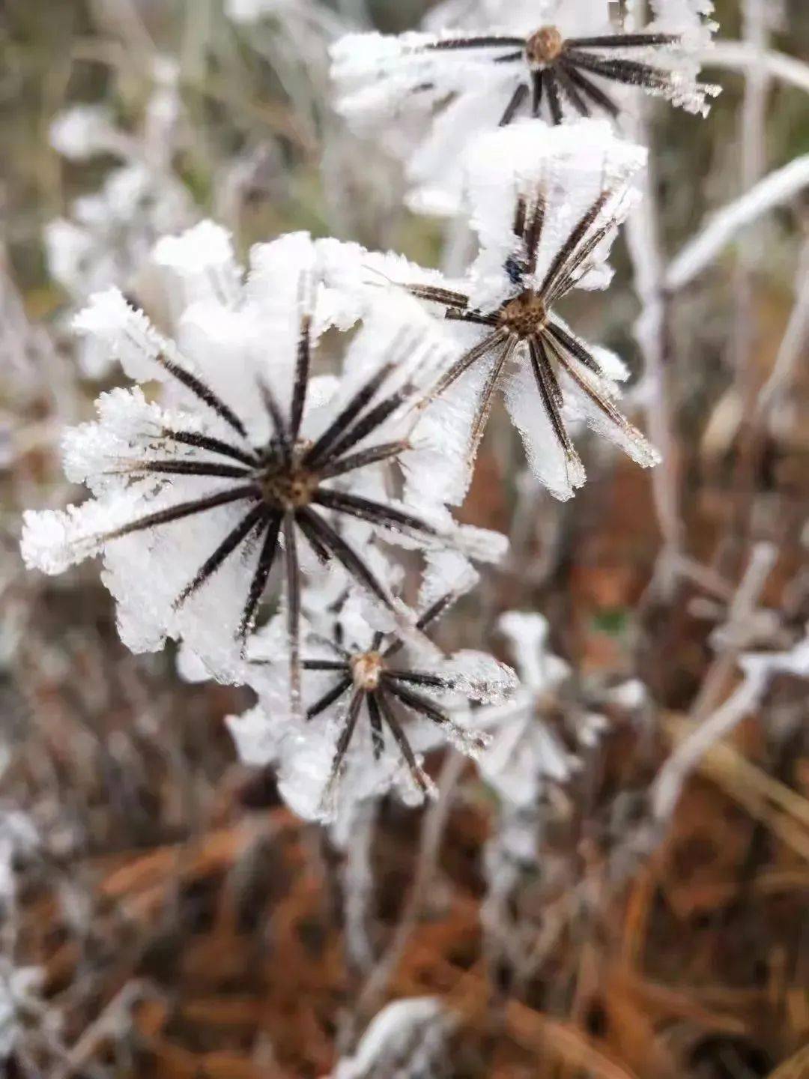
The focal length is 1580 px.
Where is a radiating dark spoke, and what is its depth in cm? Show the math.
Location: (292, 610)
Edge pixels: (288, 512), (297, 713)
Span in the image = sqrt((297 - 288)**2 + (713 - 512)**2) = 201 px
Actual span ~ 1.1 cm
Depth = focal length * actual span / span in the image = 1580 * 1.1 / 201 = 8.6 cm
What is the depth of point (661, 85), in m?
0.101
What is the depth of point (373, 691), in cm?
10.5
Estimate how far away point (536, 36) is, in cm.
10.4
